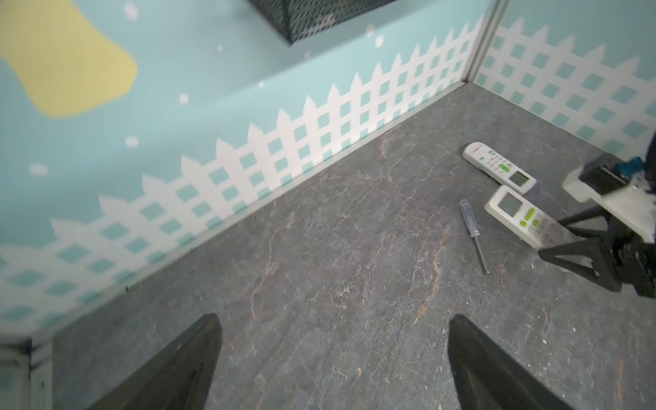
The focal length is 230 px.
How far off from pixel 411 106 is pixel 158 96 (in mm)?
606

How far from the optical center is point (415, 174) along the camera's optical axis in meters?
0.519

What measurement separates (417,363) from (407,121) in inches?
20.29

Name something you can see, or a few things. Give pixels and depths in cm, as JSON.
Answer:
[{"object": "screwdriver", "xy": [472, 234], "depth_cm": 43.2}]

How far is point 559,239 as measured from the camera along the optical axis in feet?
1.109

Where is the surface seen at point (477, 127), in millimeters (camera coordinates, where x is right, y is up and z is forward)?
(389, 188, 584)

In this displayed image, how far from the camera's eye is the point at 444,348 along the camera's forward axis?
348 millimetres

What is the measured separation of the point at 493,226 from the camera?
44.3 centimetres

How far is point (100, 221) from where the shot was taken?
36.6 cm

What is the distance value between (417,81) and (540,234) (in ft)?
1.470

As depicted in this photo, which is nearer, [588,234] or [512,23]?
[588,234]

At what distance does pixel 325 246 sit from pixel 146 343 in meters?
0.325

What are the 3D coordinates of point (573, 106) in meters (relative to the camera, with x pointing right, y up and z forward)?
(0.622, 0.233, 0.561)

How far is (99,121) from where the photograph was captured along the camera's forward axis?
28.9 cm

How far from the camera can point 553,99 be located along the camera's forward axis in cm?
58.6

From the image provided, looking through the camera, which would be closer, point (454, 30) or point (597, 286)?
point (597, 286)

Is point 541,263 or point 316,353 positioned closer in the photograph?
point 316,353

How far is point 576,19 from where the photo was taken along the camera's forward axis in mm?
486
